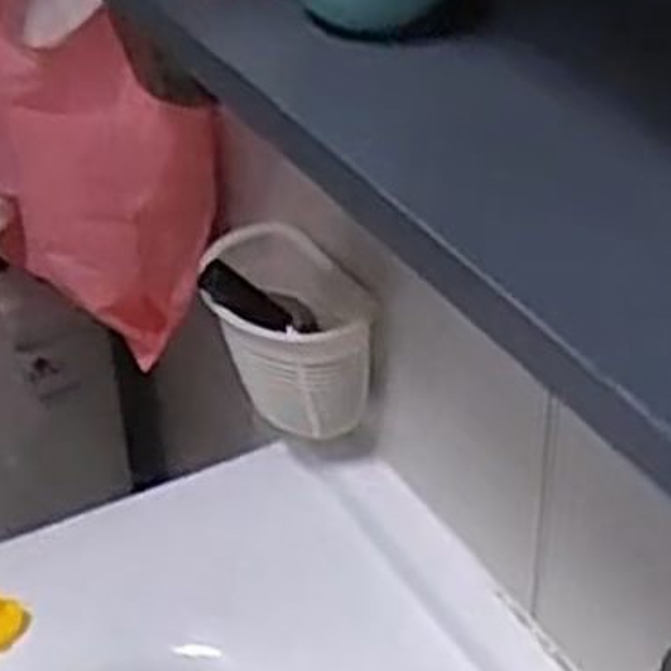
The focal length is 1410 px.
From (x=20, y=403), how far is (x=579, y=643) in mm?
579

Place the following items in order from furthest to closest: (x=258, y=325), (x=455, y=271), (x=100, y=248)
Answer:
(x=100, y=248) > (x=258, y=325) > (x=455, y=271)

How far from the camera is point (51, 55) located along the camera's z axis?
847mm

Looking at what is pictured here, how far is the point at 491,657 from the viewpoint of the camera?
0.695 meters

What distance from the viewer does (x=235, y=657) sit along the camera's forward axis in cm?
75.6

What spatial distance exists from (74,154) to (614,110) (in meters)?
0.446

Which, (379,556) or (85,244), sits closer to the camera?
(379,556)

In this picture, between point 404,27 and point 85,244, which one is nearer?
point 404,27

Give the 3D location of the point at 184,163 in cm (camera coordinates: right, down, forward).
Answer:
(-9.0, -10.3, 86.6)

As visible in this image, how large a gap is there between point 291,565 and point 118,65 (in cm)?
30.4

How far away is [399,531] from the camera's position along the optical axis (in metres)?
0.774

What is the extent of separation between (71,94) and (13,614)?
309 mm

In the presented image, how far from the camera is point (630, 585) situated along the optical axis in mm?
625

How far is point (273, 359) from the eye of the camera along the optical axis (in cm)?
75.5

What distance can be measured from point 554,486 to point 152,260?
0.345m

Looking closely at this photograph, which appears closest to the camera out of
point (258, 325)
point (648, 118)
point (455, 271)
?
point (455, 271)

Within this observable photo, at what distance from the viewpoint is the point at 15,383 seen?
1112 mm

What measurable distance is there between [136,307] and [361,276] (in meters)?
0.197

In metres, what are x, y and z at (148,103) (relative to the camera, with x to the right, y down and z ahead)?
(-0.107, -0.133, 0.834)

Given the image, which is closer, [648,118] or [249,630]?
[648,118]

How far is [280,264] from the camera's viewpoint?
81.2 centimetres

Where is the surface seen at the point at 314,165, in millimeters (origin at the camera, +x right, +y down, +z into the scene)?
(-7, -56, 474)

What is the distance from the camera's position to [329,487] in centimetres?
81.5
